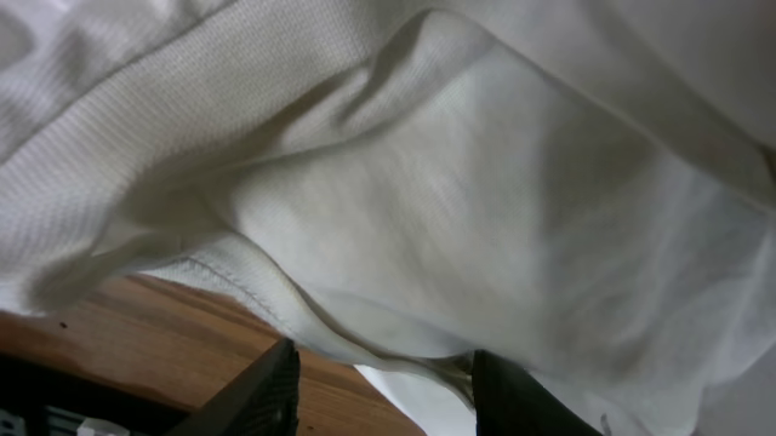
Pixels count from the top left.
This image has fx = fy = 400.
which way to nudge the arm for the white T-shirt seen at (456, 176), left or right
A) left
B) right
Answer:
B) right
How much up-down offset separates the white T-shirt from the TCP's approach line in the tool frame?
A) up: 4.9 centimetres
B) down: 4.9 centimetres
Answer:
A) up: 4.9 centimetres
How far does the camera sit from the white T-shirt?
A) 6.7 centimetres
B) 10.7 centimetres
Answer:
A) 6.7 centimetres
